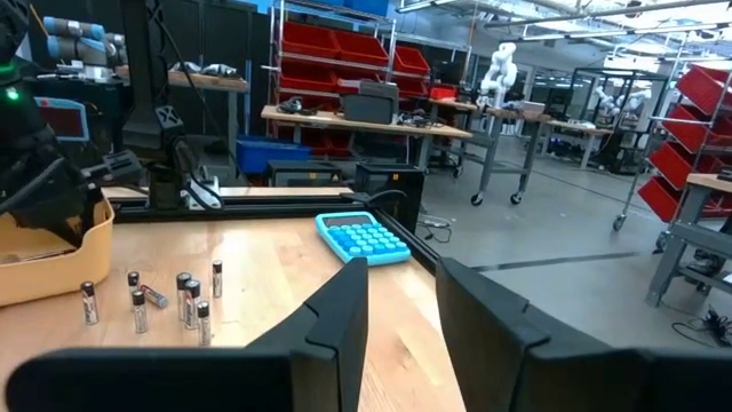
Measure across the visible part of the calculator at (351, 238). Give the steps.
Actual span: about 11.6 cm
Endpoints: (323, 238), (398, 238)
Span in the image = 398 - 323 = 75 px
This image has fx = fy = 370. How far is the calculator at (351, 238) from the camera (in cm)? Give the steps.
Distance = focal length * actual span / span in the image = 370 * 11.6 / 75 = 57.2 cm
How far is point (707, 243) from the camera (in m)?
2.069
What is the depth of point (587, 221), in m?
3.667
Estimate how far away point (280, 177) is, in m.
2.289
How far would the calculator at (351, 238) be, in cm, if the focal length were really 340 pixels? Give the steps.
Distance = focal length * actual span / span in the image = 340 * 11.6 / 75 = 52.6 cm
